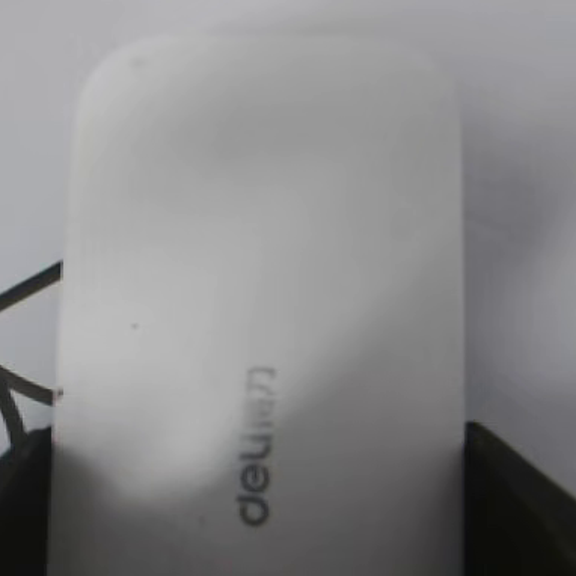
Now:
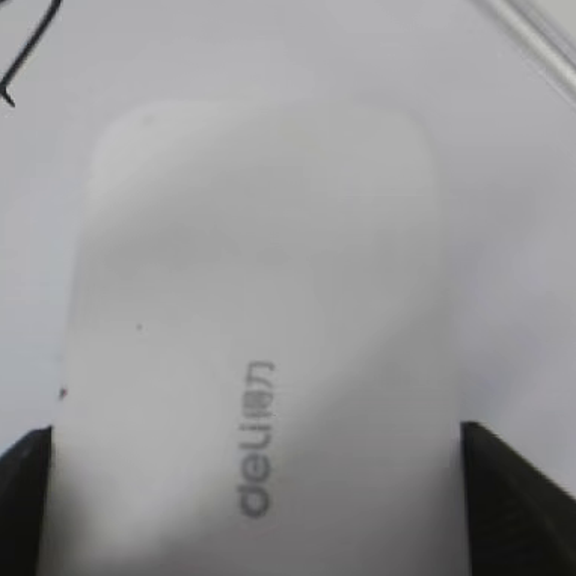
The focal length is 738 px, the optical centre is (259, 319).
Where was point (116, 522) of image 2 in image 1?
moved
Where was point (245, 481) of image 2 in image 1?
moved
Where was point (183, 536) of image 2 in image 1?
moved
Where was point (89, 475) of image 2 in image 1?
moved
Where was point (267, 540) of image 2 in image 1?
moved
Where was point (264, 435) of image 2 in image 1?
moved
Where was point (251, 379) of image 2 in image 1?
moved
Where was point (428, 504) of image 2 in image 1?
moved
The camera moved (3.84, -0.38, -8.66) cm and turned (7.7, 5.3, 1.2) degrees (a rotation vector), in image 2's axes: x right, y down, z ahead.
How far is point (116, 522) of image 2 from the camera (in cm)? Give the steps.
In image 1: it moved, so can't triangulate
Depth by eye: about 10.3 cm
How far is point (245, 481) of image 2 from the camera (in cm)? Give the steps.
In image 1: it moved, so can't triangulate
Depth by eye: about 10.6 cm
